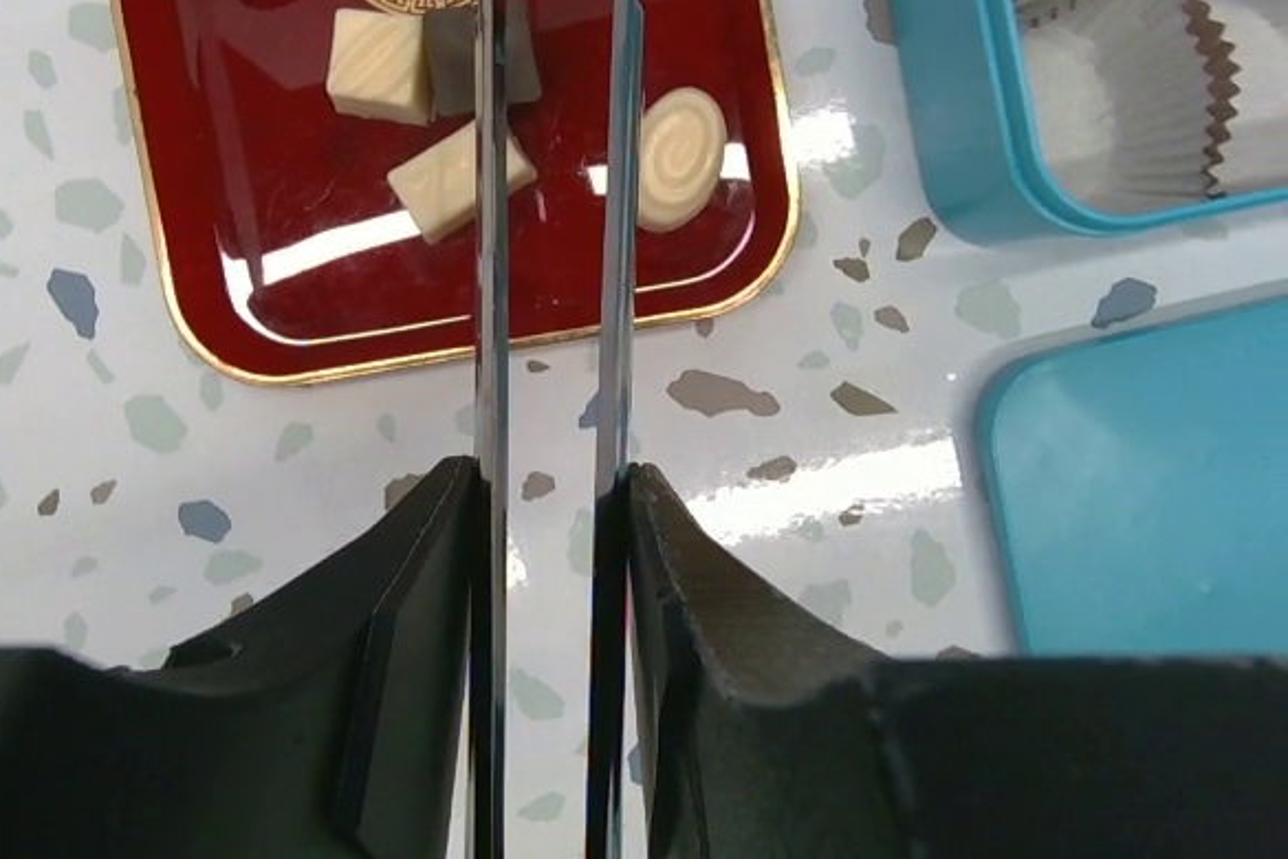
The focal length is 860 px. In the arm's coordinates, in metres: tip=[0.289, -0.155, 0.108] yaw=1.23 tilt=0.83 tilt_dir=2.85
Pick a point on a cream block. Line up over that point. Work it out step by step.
Cream block: at (375, 78)
Where the gripper would land: (581, 420)
Gap right in the image ≈ -0.053 m
Gap up in the image ≈ 0.090 m
Image right, in the arm's axes = (cos(yaw), sin(yaw)) = (cos(1.23), sin(1.23)) = (0.334, 0.942)
Image up, in the arm's axes = (-sin(yaw), cos(yaw)) = (-0.942, 0.334)
Move = gap right · image right + gap up · image up = -0.053 · (0.334, 0.942) + 0.090 · (-0.942, 0.334) = (-0.102, -0.020) m
Target = tip + move = (0.289, -0.155) + (-0.102, -0.020) = (0.187, -0.175) m
Length of the move = √((-0.102)² + (-0.020)²) = 0.104 m
Lined up to begin with (within 0.02 m)? 0.104 ≥ 0.02, so no
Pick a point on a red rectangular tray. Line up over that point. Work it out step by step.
Red rectangular tray: at (267, 181)
Where the gripper would land: (581, 420)
Gap right in the image ≈ -0.089 m
Gap up in the image ≈ 0.067 m
Image right, in the arm's axes = (cos(yaw), sin(yaw)) = (cos(1.23), sin(1.23)) = (0.334, 0.942)
Image up, in the arm's axes = (-sin(yaw), cos(yaw)) = (-0.942, 0.334)
Move = gap right · image right + gap up · image up = -0.089 · (0.334, 0.942) + 0.067 · (-0.942, 0.334) = (-0.093, -0.061) m
Target = tip + move = (0.289, -0.155) + (-0.093, -0.061) = (0.196, -0.216) m
Length of the move = √((-0.093)² + (-0.061)²) = 0.111 m
Lined up to begin with (within 0.02 m)? 0.111 ≥ 0.02, so no
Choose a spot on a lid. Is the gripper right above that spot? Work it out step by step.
Lid: at (1134, 450)
Where the gripper would land: (581, 420)
Gap right in the image ≈ 0.154 m
Gap up in the image ≈ -0.008 m
Image right, in the arm's axes = (cos(yaw), sin(yaw)) = (cos(1.23), sin(1.23)) = (0.334, 0.942)
Image up, in the arm's axes = (-sin(yaw), cos(yaw)) = (-0.942, 0.334)
Move = gap right · image right + gap up · image up = 0.154 · (0.334, 0.942) + (-0.008) · (-0.942, 0.334) = (0.059, 0.142) m
Target = tip + move = (0.289, -0.155) + (0.059, 0.142) = (0.348, -0.013) m
Length of the move = √(0.059² + 0.142²) = 0.154 m
Lined up (within 0.02 m)? 0.154 ≥ 0.02, so no
